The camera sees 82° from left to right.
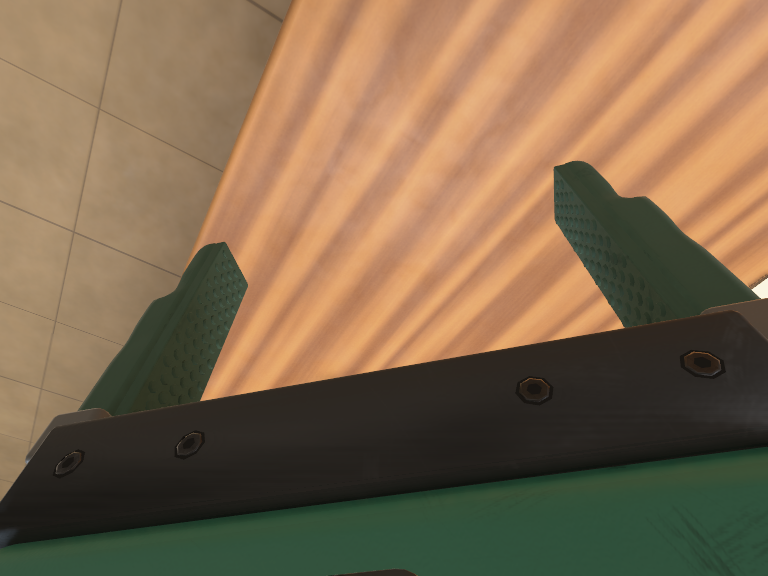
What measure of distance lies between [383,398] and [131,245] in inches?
57.40

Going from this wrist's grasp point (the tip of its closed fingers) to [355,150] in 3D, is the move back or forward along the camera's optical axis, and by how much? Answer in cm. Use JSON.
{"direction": "forward", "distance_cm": 23.6}

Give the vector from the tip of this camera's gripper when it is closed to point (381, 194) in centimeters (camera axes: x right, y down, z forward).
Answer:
(-0.3, -6.8, 26.1)

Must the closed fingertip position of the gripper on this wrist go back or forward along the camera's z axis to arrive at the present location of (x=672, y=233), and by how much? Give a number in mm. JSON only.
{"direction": "back", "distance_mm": 54}

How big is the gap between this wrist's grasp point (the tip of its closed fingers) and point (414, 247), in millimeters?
297

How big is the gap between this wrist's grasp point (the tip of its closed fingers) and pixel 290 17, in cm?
26.3

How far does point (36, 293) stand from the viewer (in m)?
1.414

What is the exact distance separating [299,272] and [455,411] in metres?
0.419

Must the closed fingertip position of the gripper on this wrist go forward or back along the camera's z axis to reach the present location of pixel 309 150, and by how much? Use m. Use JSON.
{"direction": "forward", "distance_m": 0.236}

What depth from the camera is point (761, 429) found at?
1.87 inches

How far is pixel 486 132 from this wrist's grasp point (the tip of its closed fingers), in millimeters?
268

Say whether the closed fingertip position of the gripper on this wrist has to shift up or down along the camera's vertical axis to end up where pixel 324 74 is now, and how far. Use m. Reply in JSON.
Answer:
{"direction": "up", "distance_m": 0.150}

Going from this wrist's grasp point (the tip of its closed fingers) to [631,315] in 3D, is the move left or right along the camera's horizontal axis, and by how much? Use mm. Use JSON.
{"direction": "right", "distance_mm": 55}

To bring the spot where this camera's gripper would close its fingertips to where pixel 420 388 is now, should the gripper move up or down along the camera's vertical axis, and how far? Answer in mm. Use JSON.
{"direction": "down", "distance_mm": 34}

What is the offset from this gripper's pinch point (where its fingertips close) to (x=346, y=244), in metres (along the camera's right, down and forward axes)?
(-0.039, -0.024, 0.293)

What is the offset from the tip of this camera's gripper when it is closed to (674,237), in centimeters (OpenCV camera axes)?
(6.2, 0.9, -5.6)

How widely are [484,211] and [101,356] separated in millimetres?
1640

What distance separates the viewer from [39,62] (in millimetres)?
1014

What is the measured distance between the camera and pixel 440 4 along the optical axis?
12.70 inches

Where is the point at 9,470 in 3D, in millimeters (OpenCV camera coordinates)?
(-1722, 839, 2027)
